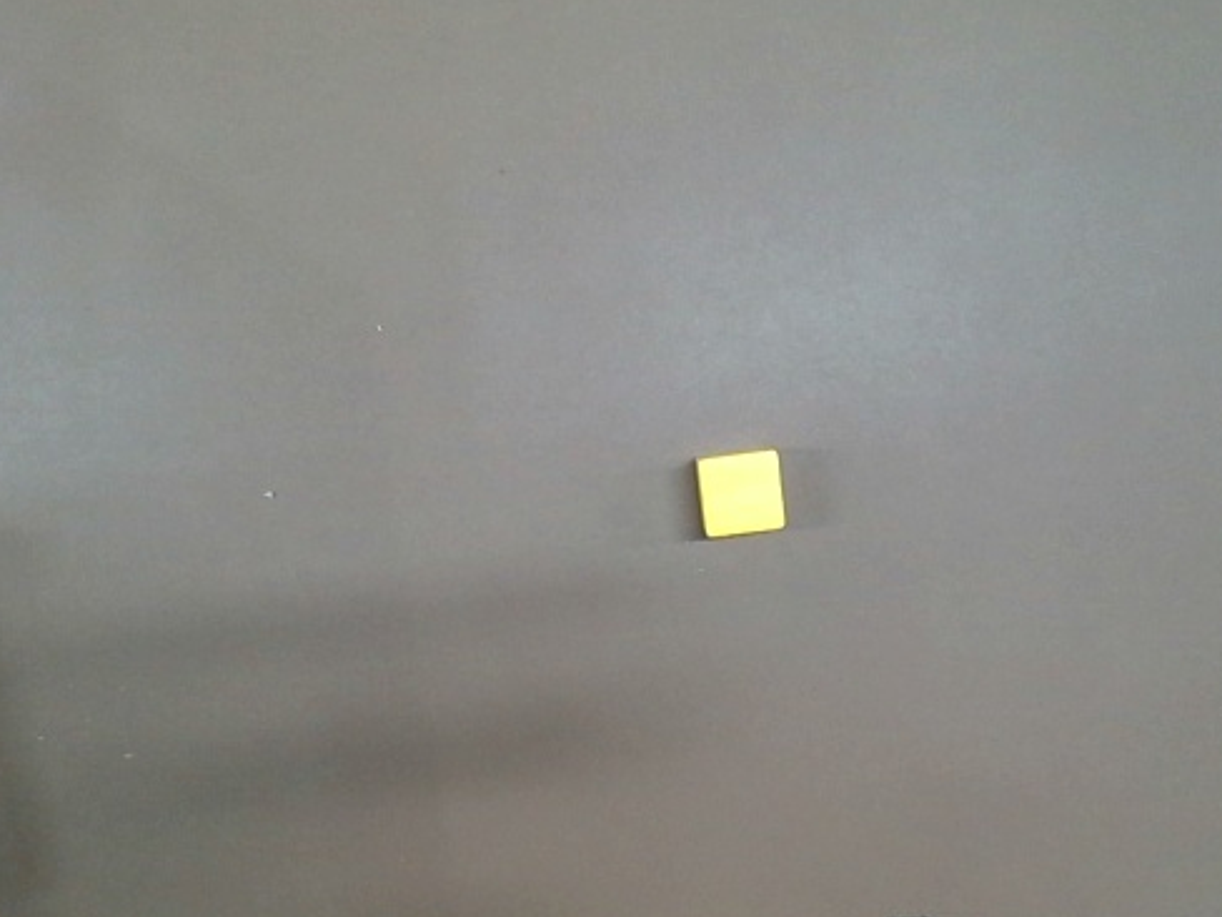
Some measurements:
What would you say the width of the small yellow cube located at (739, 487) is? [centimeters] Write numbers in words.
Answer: five centimetres
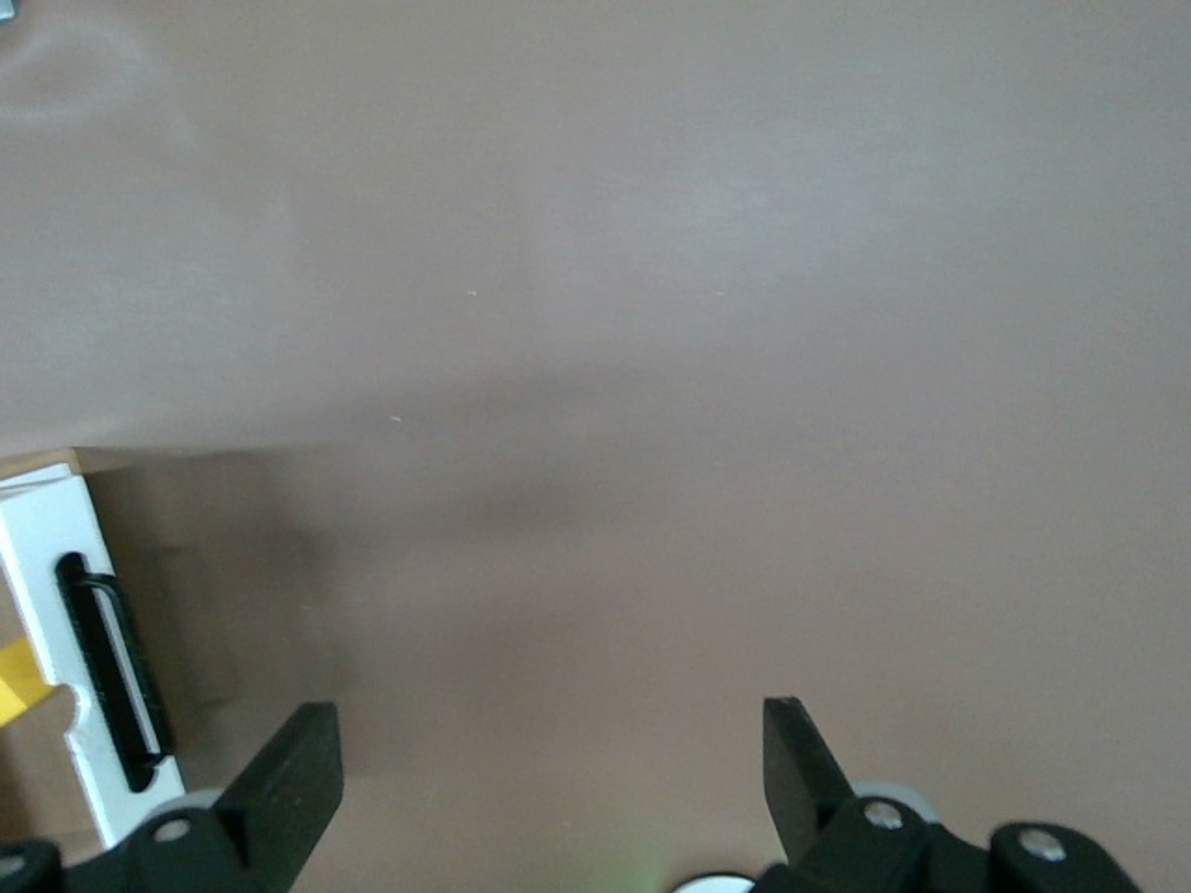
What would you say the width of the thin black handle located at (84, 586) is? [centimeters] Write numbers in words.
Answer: four centimetres
